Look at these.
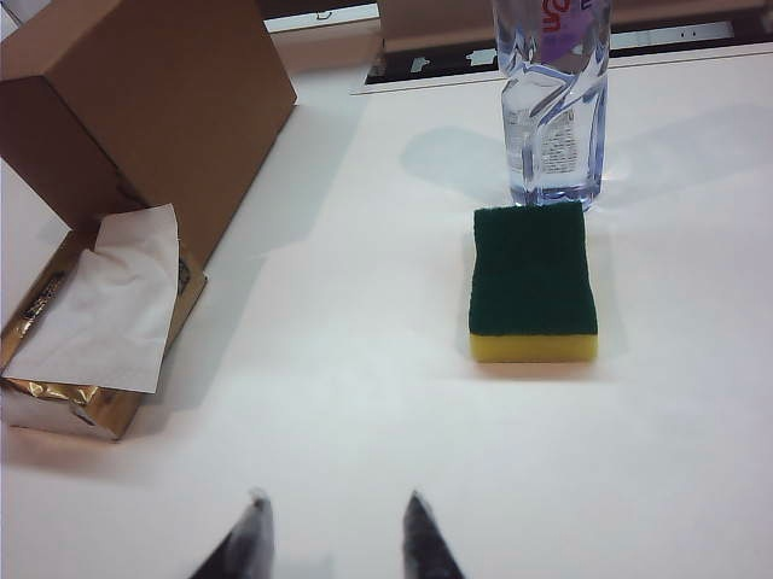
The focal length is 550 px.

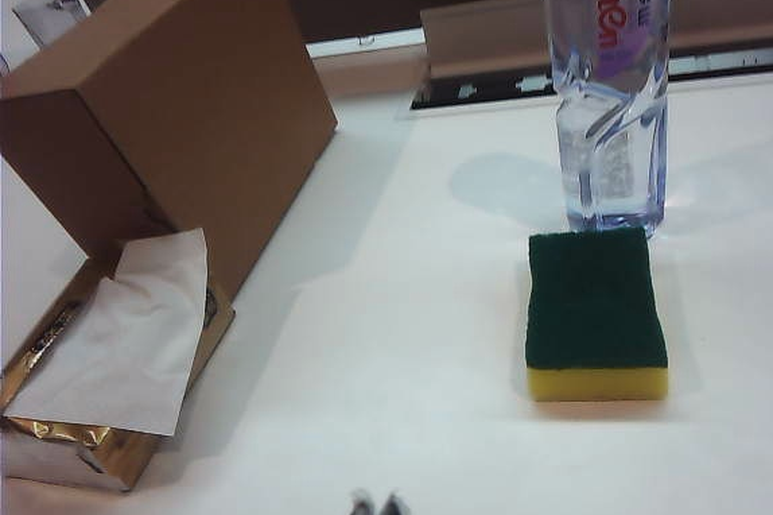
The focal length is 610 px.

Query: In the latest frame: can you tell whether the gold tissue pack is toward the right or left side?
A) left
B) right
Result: A
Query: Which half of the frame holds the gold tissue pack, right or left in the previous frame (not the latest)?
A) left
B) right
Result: A
